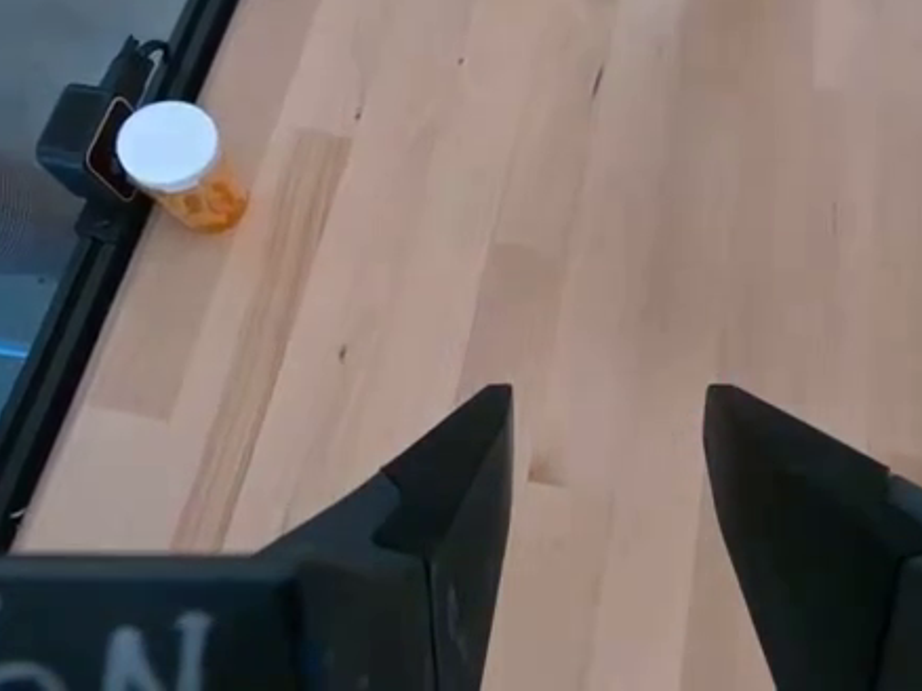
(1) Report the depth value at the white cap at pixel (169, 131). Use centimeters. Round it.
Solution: about 33 centimeters
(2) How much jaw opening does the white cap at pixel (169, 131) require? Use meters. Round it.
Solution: about 0.05 meters
